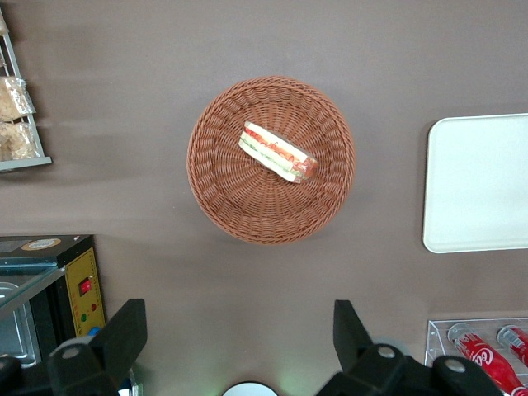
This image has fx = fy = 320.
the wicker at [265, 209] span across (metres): 0.290
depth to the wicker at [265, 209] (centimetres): 61.9
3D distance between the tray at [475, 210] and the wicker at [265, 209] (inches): 16.4
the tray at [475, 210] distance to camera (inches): 24.8
